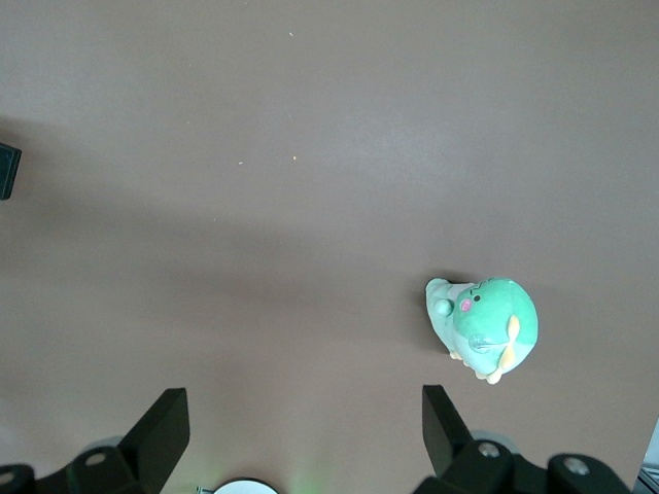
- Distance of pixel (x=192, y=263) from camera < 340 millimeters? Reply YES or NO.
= NO
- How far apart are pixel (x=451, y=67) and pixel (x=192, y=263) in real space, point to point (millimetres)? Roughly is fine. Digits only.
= 502
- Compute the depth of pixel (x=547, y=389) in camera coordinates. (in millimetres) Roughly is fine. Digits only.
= 677
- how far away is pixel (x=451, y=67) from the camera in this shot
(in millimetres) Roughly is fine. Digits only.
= 590
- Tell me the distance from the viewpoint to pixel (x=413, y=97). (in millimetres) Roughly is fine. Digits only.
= 597
